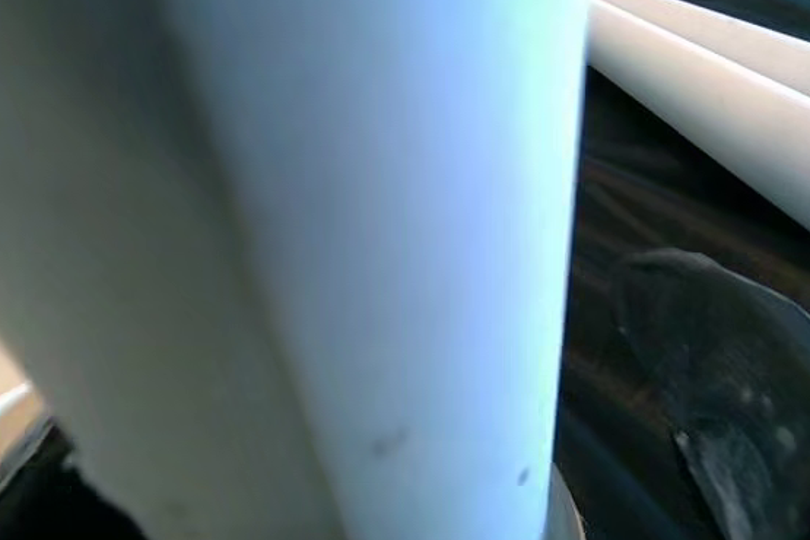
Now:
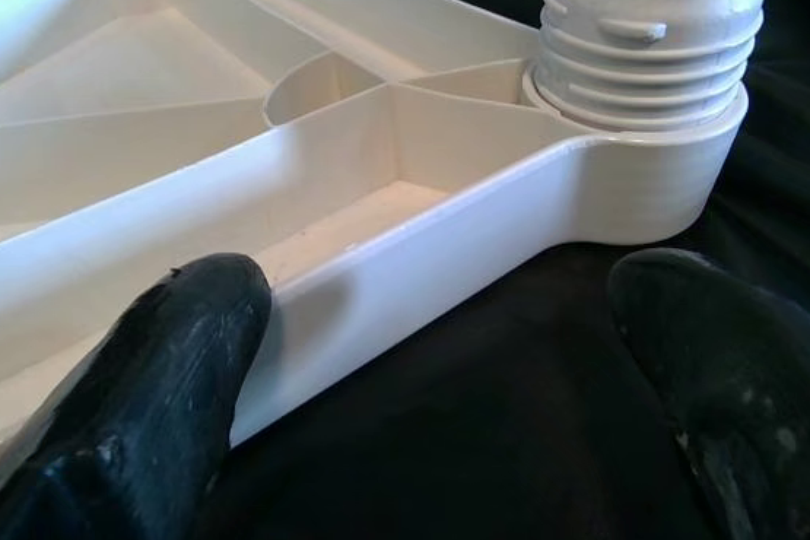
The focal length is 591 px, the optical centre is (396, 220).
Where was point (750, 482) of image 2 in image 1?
on the gripper
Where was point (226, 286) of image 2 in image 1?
on the gripper
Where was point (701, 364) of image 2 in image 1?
on the gripper
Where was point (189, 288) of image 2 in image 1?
on the gripper
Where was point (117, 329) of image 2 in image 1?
on the gripper
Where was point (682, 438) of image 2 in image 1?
on the gripper
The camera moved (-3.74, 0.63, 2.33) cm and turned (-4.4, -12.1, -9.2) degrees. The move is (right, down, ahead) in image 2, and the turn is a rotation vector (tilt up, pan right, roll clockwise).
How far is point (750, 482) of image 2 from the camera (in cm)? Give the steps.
In image 1: it moves with the camera, so can't triangulate
Depth by eye ~ 6.5 cm
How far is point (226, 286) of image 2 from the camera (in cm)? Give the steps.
In image 1: it moves with the camera, so can't triangulate
Depth by eye ~ 8.5 cm
